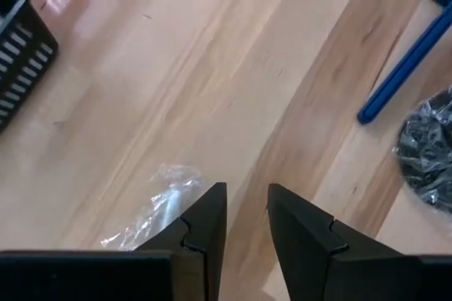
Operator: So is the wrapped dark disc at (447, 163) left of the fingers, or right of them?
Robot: Right, as far as I can tell.
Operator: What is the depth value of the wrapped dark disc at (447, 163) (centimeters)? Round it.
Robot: The depth is 16 cm.
